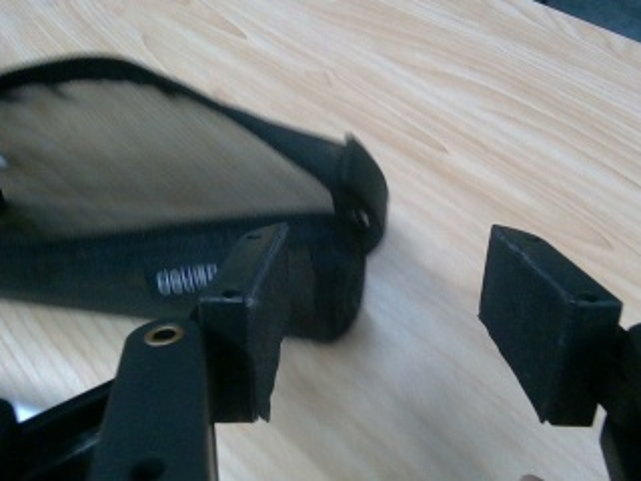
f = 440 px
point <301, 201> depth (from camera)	227 millimeters.
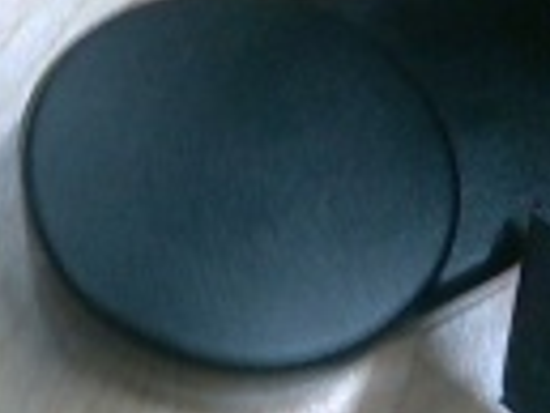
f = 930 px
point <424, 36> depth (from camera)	114 millimeters.
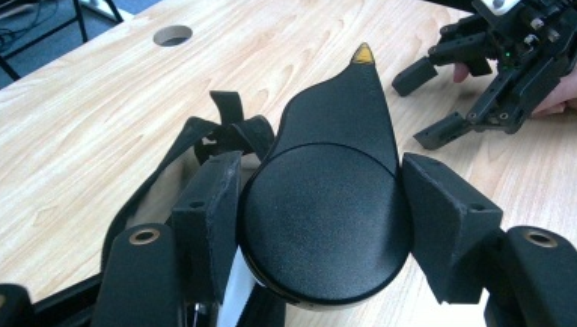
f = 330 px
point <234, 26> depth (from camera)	428 millimeters.
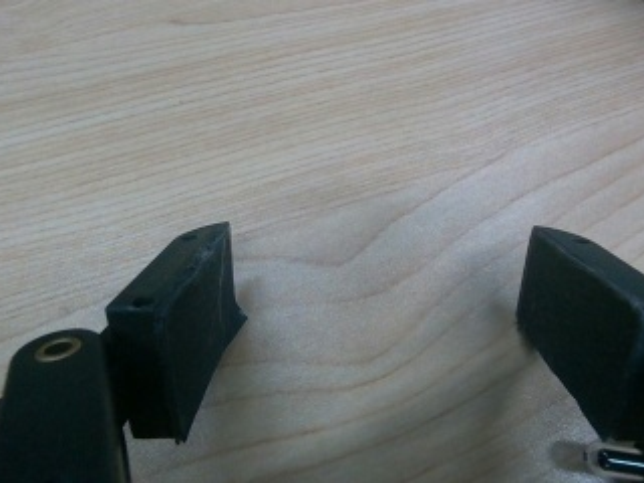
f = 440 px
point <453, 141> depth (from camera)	128 millimeters.
